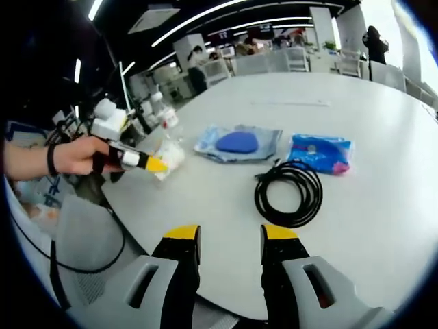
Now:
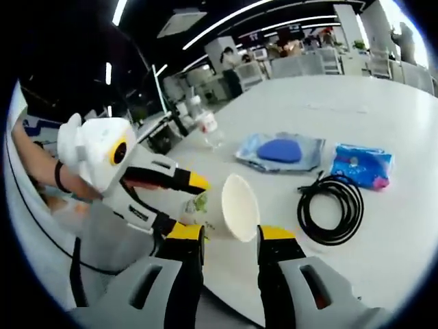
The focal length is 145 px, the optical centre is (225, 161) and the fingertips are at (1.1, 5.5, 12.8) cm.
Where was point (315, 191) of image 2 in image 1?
[271, 178]
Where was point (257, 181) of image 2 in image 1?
[216, 172]
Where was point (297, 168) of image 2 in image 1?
[254, 158]
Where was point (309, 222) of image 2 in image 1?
[268, 207]
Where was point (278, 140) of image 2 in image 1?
[236, 133]
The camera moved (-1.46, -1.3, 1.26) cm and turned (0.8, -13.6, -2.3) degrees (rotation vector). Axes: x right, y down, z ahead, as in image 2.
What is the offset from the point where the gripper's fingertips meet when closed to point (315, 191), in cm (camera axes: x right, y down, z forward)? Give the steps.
Match in image 1: (271, 178)
Lens distortion: too large to triangulate
Estimated depth ≈ 19.7 cm
Right of the camera ≈ 14.3 cm
Down from the camera ≈ 4.9 cm
Offset = (right, down, depth) − fingertips = (14.3, 4.9, 19.7) − (1.1, 5.5, 12.8) = (13.2, -0.6, 6.9) cm
Is that point where the fingertips would close? no
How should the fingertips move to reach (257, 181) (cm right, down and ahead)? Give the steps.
Match in image 1: (216, 172)
Lens distortion: small
Without the rotation = (216, 172) rotated by (-0.8, 13.6, 2.3) degrees = (250, 175)
Parallax in x = 250 − 257 = -7 px, too small to triangulate
Estimated depth ≈ 28.8 cm
Right of the camera ≈ 6.5 cm
Down from the camera ≈ 4.2 cm
Offset = (right, down, depth) − fingertips = (6.5, 4.2, 28.8) − (1.1, 5.5, 12.8) = (5.4, -1.3, 16.0) cm
Is that point where the fingertips would close? no
